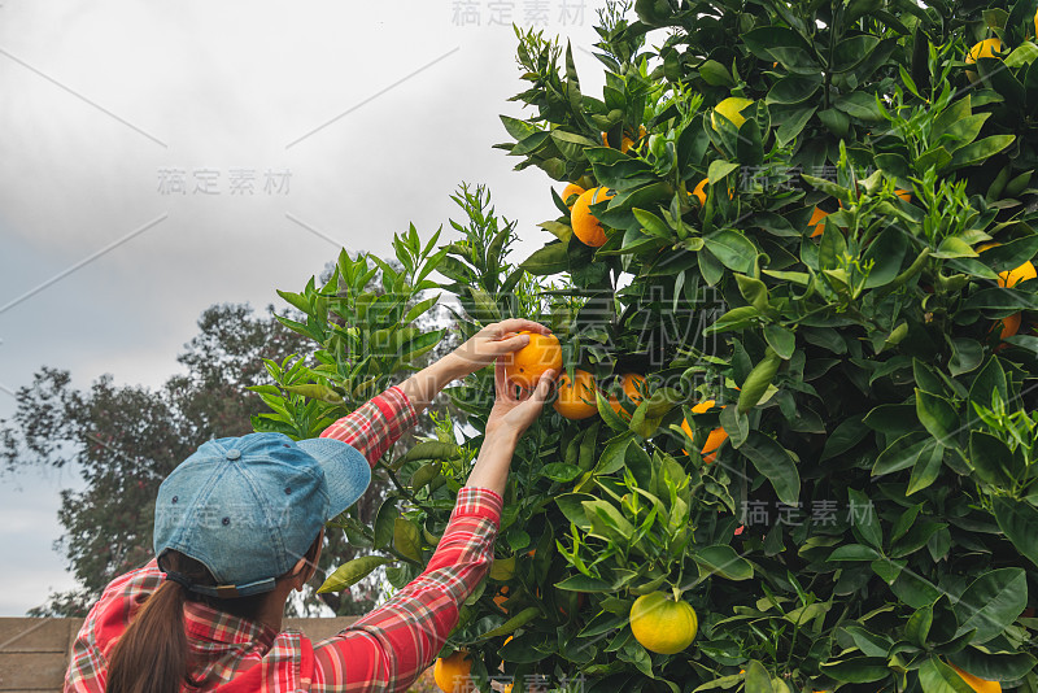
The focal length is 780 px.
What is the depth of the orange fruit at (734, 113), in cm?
96.0
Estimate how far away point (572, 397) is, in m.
1.082
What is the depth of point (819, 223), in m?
0.976
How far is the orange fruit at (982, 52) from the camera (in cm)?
100.7
